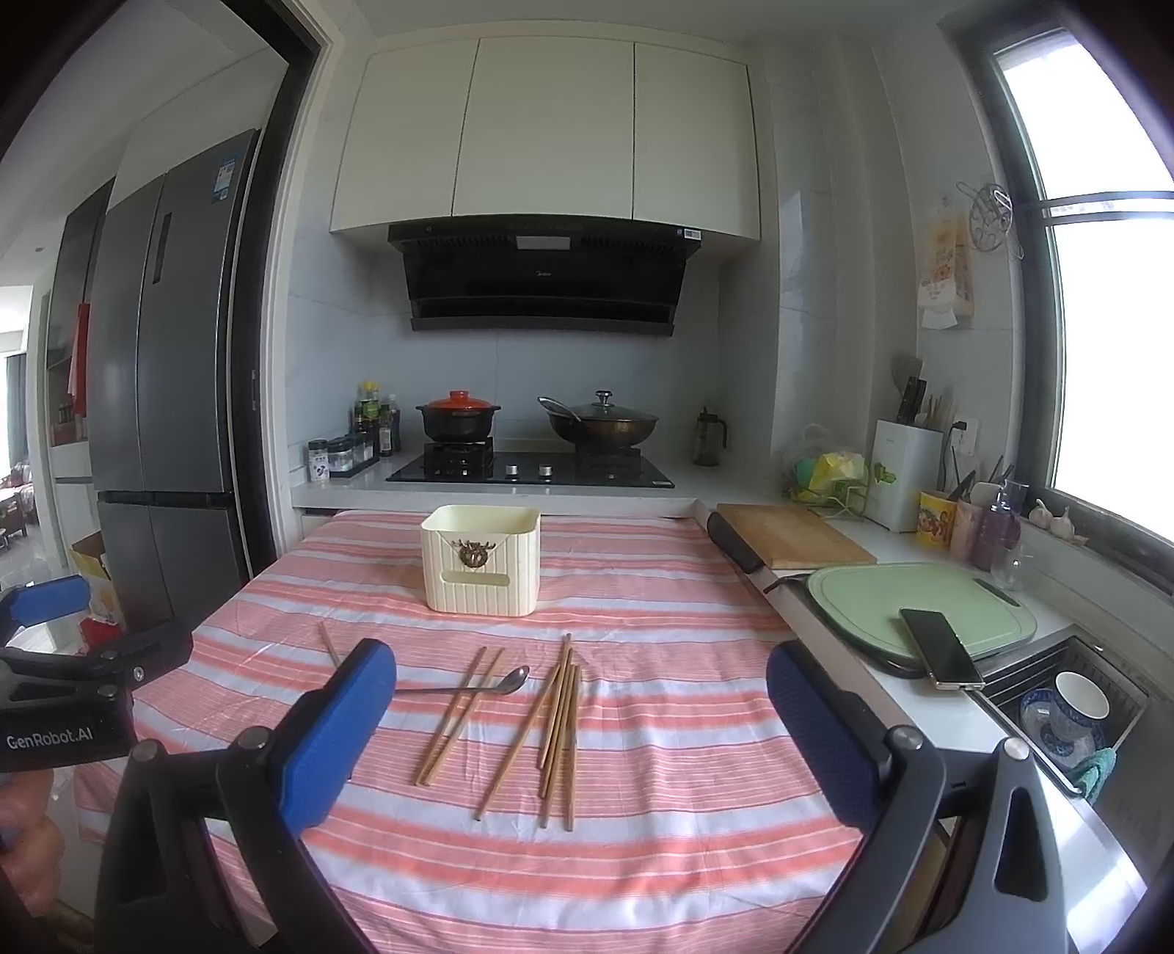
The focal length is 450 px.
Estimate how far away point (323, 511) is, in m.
1.04
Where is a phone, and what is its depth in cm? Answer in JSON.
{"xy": [947, 660], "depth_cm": 35.3}
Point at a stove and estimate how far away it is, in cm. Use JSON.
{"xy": [442, 461], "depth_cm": 124.8}
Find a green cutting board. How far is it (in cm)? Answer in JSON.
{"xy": [866, 601], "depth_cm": 51.9}
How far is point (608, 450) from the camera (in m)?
1.25
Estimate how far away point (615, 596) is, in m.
0.69
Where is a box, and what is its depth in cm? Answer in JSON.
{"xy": [478, 551], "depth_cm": 59.0}
